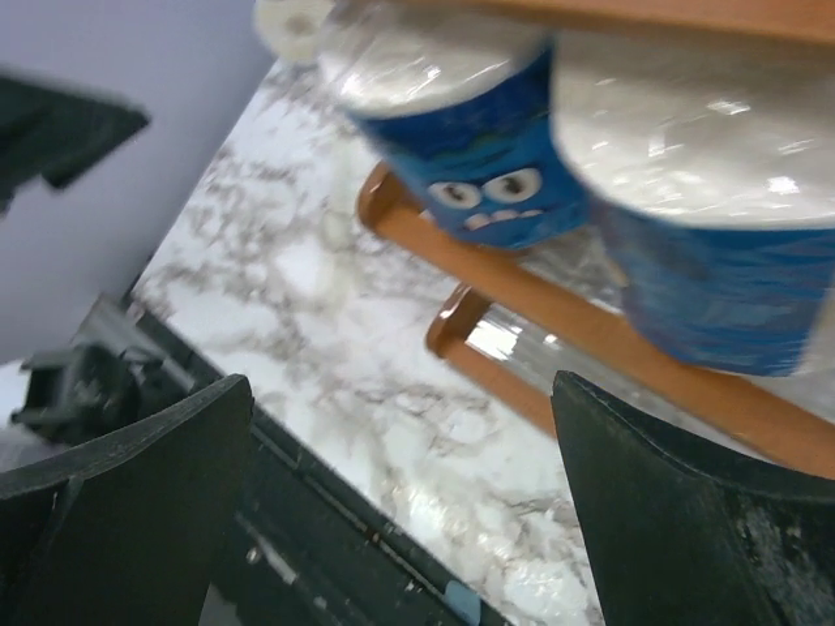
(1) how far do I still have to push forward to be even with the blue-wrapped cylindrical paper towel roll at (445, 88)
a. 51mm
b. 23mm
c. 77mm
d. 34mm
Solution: c
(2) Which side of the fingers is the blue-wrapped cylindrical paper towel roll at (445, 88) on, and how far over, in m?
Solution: 0.014m to the right
